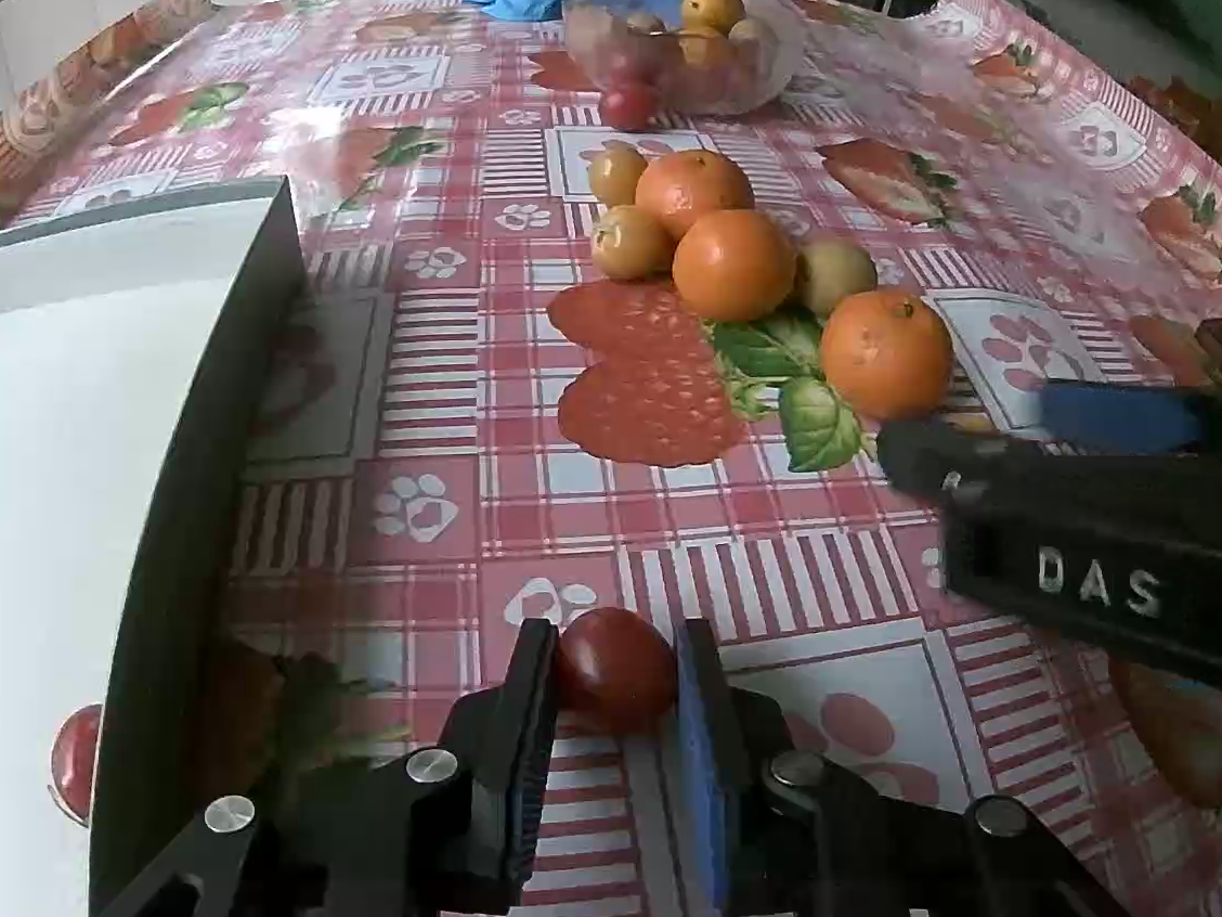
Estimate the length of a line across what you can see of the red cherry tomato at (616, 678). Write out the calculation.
True span ≈ 2.3 cm
Endpoints: (616, 607), (616, 735)
Span in the image = 735 - 607 = 128 px
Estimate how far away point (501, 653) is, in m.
0.129
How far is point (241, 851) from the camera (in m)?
0.055
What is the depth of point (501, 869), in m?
0.063
